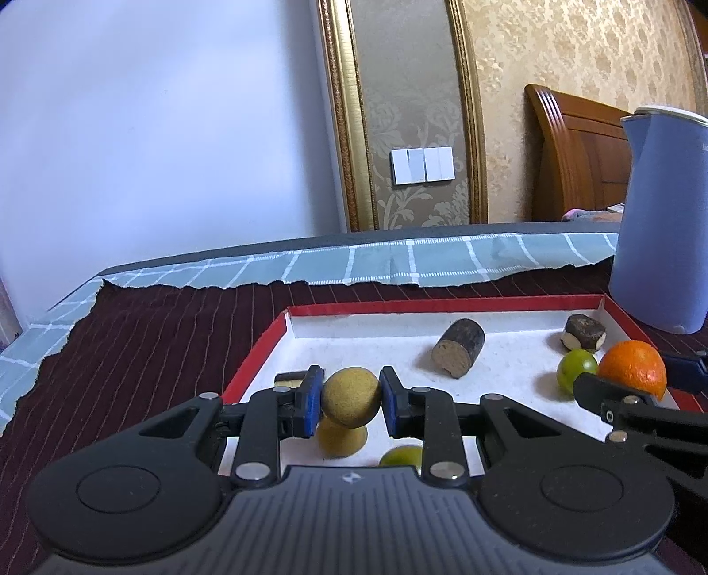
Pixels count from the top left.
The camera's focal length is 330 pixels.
How far away does pixel (251, 465) sit from the point where this was shot? Use millimetres.
~62 mm
At what distance from the camera does the brown chunk near (583, 332) appear? Use millimetres.
~225 mm
I'd like to know the distance between the tan round fruit near (350, 397) and the red-rimmed tray near (442, 305). Use millimetres.
~179 mm
Depth estimate for the green fruit near (401, 455), please. Use millimetres.
~154 mm
Depth reading at the red-rimmed tray near (442, 305)? Use millimetres.
~283 mm
